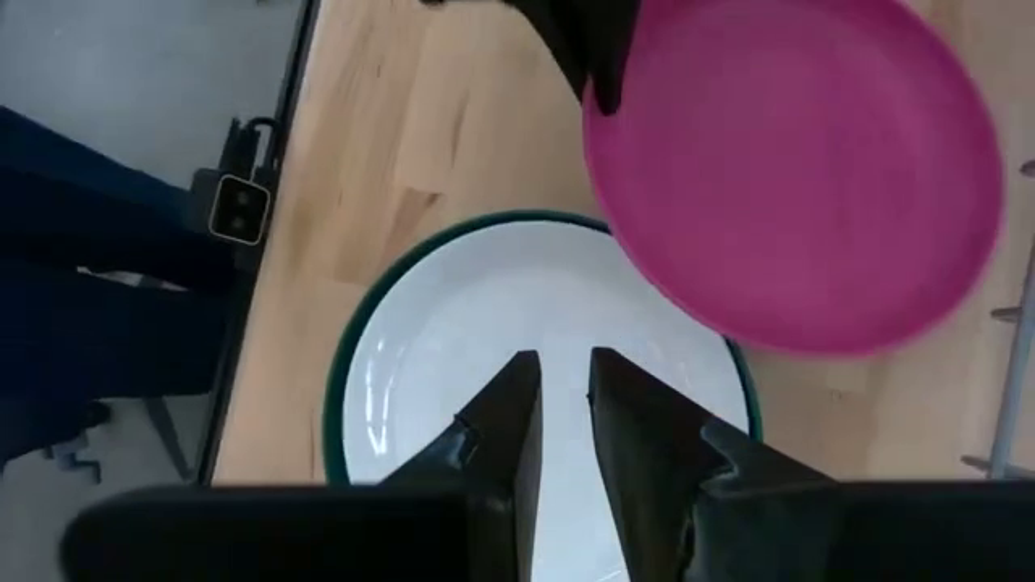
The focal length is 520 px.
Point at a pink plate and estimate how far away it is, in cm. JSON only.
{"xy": [796, 167], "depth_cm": 25.1}
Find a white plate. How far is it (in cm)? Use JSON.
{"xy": [529, 283], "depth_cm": 33.4}
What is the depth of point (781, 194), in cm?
24.9
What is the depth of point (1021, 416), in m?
0.259
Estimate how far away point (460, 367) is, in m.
0.339
